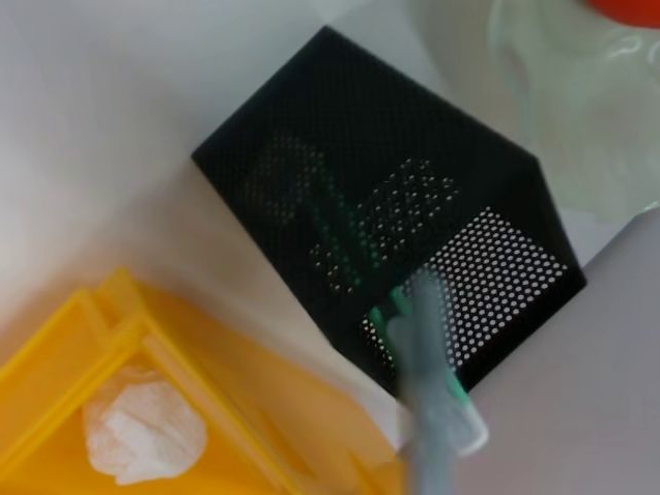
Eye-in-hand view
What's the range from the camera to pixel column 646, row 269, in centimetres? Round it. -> I'd say 41 cm.
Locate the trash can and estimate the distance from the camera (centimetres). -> column 60, row 352, 20 cm
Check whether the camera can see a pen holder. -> yes
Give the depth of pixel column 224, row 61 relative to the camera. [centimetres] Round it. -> The depth is 22 cm.
